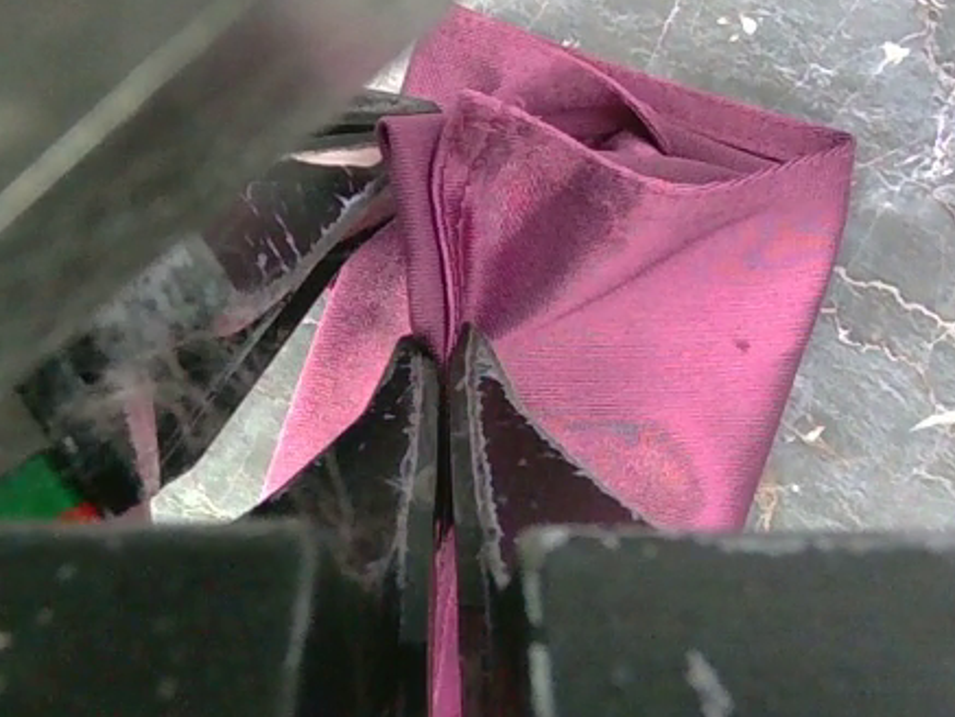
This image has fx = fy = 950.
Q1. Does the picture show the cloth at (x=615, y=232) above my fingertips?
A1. Yes.

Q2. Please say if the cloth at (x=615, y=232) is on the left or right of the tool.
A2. Right.

